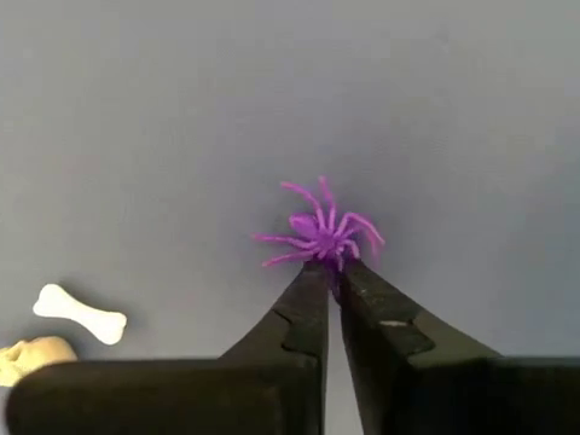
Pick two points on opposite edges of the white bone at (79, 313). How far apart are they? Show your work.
Real span: about 2.5 cm
Edge pixels: (39, 296), (122, 333)
Span in the image = sqrt((122 - 39)^2 + (333 - 296)^2) = 91 px
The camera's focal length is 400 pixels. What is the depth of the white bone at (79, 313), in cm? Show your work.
Depth = focal length * real span / span in the image = 400 * 2.5 / 91 = 11.0 cm
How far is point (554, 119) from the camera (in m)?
0.099
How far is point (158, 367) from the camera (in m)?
0.036
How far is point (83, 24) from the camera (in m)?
0.093
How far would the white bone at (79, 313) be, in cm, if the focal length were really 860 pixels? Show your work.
Depth = focal length * real span / span in the image = 860 * 2.5 / 91 = 23.6 cm
